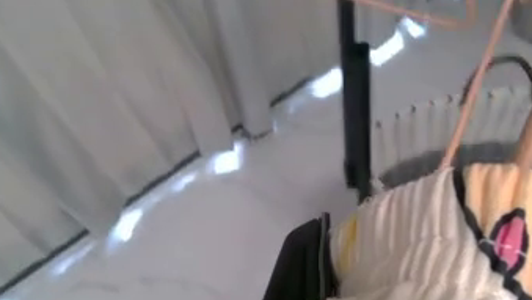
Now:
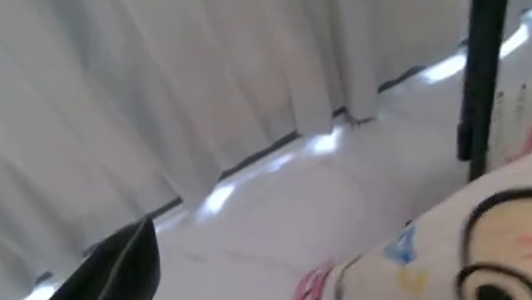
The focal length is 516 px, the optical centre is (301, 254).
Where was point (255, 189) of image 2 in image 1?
[161, 211]
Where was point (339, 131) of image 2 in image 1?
[239, 147]
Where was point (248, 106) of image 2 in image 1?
[145, 131]
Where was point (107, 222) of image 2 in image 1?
[11, 262]
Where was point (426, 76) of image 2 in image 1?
[314, 88]
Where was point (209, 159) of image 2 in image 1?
[112, 188]
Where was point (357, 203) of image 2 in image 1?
[262, 216]
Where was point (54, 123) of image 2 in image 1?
out of view
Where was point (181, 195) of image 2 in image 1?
[86, 226]
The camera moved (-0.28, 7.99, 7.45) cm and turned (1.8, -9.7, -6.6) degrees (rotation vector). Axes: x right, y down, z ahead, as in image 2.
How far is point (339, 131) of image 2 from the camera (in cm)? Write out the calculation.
Match in image 1: (239, 147)
Lens distortion: small
Corrected for the turn = (239, 147) rotated by (-1.8, 9.7, 6.6) degrees = (338, 163)
Disparity in y = 163 − 131 = 32 px
Pixels from centre = 163 − 254 = -91 px
Depth = (focal length × move down − pixels from centre × move ahead) ÷ disparity = (516 × 7.99 − (-91) × 7.45) ÷ 32 = (4122.84 − (-677.95)) ÷ 32 = 4800.79 ÷ 32 = 150.0 cm
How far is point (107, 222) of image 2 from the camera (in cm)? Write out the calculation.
Match in image 1: (11, 262)
Lens distortion: small
Corrected for the turn = (11, 262) rotated by (-1.8, 9.7, 6.6) degrees = (117, 251)
Disparity in y = 251 − 222 = 29 px
Pixels from centre = 251 − 254 = -3 px
Depth = (focal length × move down − pixels from centre × move ahead) ÷ disparity = (516 × 7.99 − (-3) × 7.45) ÷ 29 = (4122.84 − (-22.35)) ÷ 29 = 4145.19 ÷ 29 = 142.9 cm
